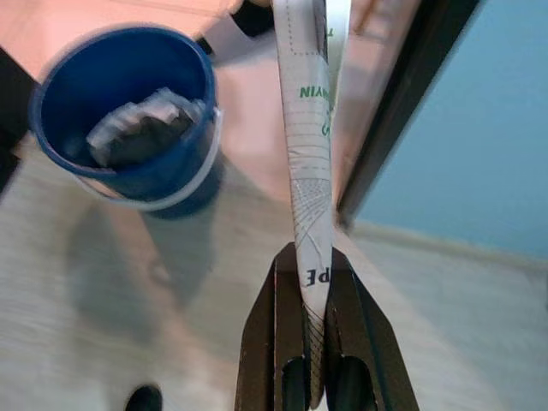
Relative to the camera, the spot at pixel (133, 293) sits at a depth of 78.2 centimeters.
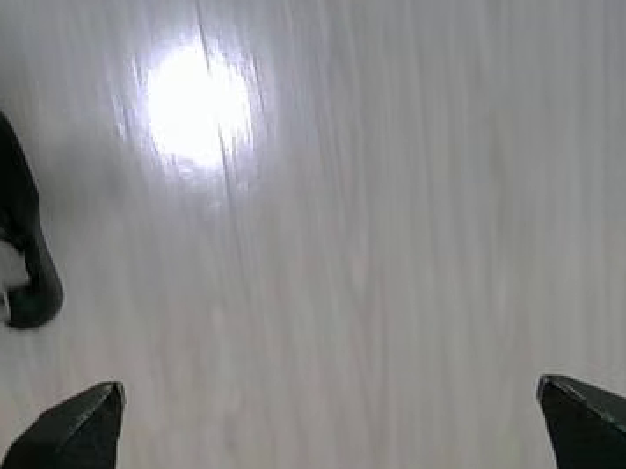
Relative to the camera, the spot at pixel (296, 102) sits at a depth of 61.0 centimeters.
